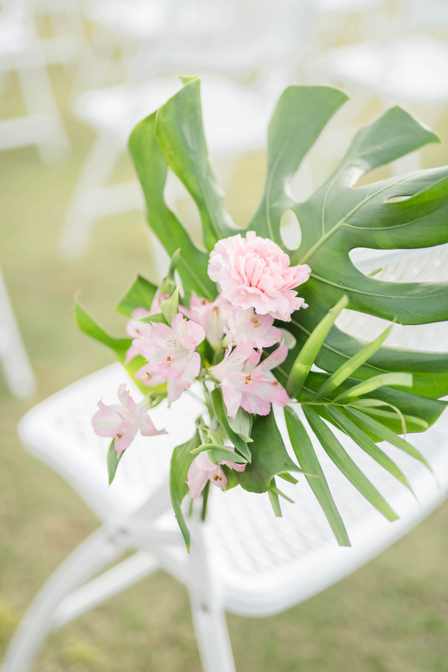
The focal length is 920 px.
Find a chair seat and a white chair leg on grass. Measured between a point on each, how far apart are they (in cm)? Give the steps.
Chair seat: pixel (218, 104), depth ≈ 156.5 cm
White chair leg on grass: pixel (93, 197), depth ≈ 173.9 cm
Gap in the image plane ≈ 27.3 cm
Depth gap = 173.9 - 156.5 = 17.4 cm
Distance = sqrt(gap in the image plane^2 + depth gap^2) = sqrt(27.3^2 + 17.4^2) = 32.4 cm
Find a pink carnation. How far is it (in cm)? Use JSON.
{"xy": [258, 275], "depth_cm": 66.0}
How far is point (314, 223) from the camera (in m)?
0.711
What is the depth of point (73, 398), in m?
0.941
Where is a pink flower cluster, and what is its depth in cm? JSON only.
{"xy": [221, 328], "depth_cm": 69.4}
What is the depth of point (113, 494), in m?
0.855
